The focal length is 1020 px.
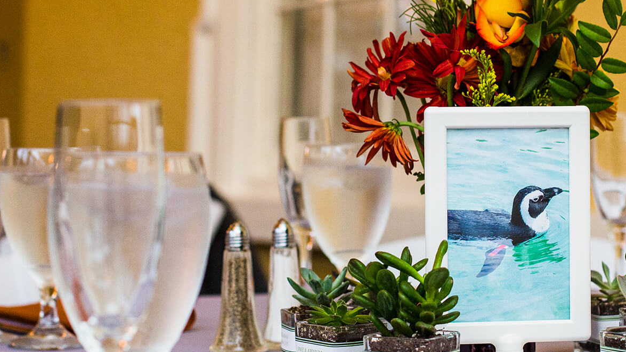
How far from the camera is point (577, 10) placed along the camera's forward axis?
7.45ft

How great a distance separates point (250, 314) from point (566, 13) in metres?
0.44

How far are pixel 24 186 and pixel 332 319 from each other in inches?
15.0

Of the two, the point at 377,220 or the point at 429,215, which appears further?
the point at 377,220

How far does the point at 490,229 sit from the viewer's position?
857 mm

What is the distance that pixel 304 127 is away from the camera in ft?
4.00

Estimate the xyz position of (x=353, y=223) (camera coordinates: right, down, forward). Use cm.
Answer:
(4, 5, 104)

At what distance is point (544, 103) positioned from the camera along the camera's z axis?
90cm

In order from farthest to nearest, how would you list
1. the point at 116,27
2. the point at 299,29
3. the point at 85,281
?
1. the point at 116,27
2. the point at 299,29
3. the point at 85,281

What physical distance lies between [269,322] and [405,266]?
329mm

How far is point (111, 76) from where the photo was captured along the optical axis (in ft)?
13.8

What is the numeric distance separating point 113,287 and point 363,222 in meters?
0.53

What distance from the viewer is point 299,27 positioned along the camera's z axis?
3.39m

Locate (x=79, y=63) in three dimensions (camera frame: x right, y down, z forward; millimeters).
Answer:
(-1014, -488, 4425)

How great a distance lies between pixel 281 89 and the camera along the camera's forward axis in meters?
3.43

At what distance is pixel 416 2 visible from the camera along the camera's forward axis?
961 millimetres

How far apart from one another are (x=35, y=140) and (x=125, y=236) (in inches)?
166

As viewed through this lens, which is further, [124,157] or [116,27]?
[116,27]

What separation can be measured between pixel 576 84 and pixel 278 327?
409 millimetres

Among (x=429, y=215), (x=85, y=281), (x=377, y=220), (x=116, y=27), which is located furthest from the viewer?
(x=116, y=27)

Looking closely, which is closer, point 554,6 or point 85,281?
point 85,281

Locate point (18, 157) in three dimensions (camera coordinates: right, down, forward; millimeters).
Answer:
(-300, -19, 1044)

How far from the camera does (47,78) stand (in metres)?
4.67
